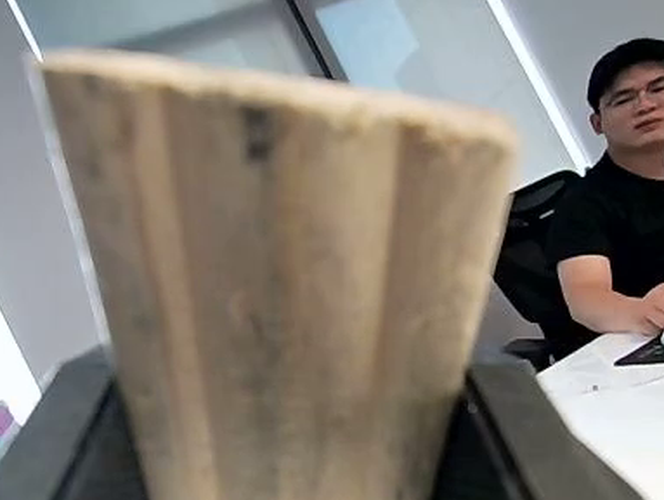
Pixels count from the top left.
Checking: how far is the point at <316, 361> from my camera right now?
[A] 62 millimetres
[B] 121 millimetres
[A]
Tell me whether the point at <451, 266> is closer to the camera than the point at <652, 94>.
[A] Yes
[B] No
[A]
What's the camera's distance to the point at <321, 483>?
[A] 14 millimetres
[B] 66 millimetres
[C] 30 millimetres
[B]
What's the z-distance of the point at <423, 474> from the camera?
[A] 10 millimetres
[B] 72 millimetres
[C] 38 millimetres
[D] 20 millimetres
[B]
